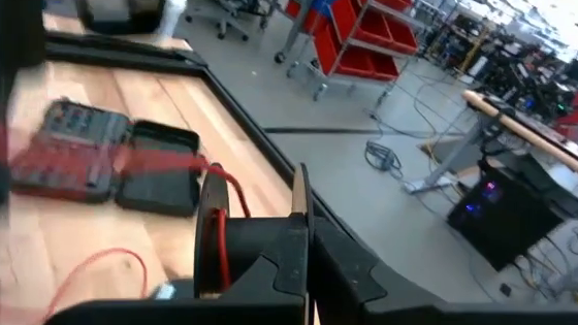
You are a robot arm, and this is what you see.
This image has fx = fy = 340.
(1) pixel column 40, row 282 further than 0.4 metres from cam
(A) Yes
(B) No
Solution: B
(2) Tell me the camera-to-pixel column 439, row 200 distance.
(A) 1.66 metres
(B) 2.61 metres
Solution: B
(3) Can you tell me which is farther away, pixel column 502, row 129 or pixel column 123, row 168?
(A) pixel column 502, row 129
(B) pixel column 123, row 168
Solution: A
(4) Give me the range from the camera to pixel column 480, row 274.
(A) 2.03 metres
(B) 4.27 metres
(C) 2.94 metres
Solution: A
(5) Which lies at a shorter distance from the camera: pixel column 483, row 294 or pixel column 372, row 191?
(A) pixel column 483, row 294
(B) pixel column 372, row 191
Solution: A
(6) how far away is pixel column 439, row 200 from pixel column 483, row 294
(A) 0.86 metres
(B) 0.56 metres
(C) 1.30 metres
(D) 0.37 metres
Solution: A
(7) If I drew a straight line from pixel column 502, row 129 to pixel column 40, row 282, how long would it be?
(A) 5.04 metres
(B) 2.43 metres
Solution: B
